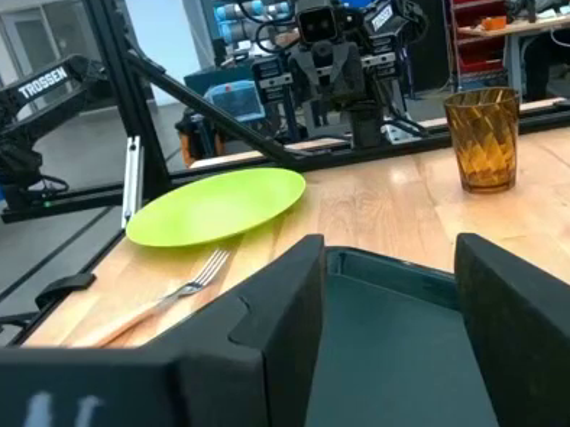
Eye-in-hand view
Relative to the cup, is steering to the left a move away from or toward it?
away from

With columns numbered from the left edge, is the column shift that would bring the cup to the centre positive or negative?
negative

